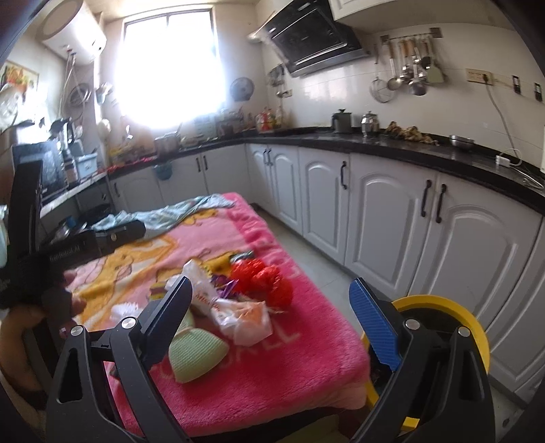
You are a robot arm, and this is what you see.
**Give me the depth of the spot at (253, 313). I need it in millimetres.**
About 247mm

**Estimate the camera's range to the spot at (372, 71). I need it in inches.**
About 38.2in

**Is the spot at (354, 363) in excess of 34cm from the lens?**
Nope

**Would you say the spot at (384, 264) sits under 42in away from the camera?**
Yep

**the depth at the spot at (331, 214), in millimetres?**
About 1045mm

